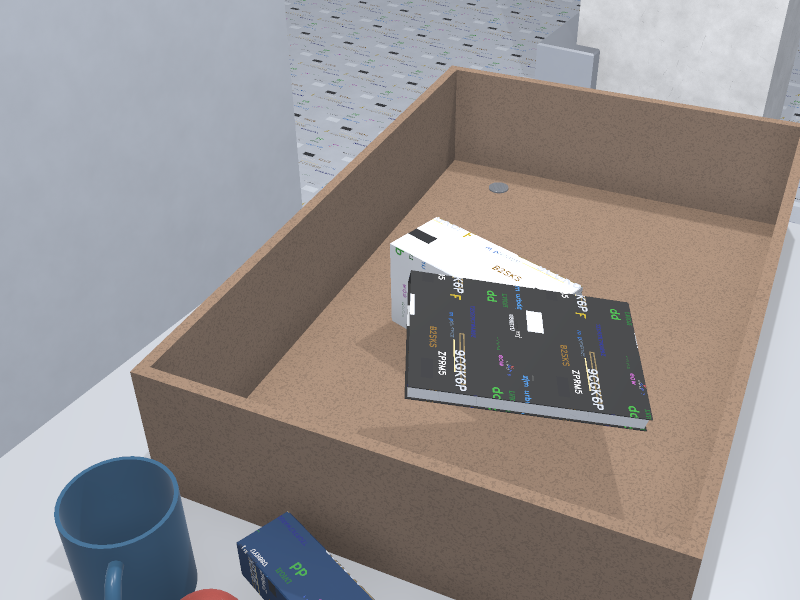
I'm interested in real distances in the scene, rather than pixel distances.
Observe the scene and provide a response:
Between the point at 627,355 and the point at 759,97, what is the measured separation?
1539mm

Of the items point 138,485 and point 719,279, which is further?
point 719,279

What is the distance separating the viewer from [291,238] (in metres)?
0.829

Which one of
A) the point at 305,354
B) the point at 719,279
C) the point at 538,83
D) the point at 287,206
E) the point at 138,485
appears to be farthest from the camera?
the point at 287,206

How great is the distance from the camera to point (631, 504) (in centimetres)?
72.2

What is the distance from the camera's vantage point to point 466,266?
2.707ft

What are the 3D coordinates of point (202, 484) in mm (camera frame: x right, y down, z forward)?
(-149, 139, 716)

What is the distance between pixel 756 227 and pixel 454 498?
1.960ft

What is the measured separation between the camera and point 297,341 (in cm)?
88.7

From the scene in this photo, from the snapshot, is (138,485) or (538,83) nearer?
(138,485)

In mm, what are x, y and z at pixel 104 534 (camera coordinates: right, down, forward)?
(-211, 167, 677)

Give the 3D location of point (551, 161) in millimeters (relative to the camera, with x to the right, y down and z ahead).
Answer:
(178, -162, 1114)

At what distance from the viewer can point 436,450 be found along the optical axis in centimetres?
77.1

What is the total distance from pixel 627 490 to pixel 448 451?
143 mm

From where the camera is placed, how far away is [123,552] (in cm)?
59.3

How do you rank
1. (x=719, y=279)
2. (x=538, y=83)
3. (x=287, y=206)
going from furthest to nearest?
(x=287, y=206), (x=538, y=83), (x=719, y=279)

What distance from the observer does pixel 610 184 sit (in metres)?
1.097

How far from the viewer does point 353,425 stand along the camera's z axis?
0.796 metres

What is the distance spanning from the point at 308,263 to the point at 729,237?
1.521ft

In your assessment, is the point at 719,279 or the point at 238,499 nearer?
the point at 238,499

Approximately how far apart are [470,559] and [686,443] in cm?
24.3

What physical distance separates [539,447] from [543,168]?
450 millimetres

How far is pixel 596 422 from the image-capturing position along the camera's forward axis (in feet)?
2.276
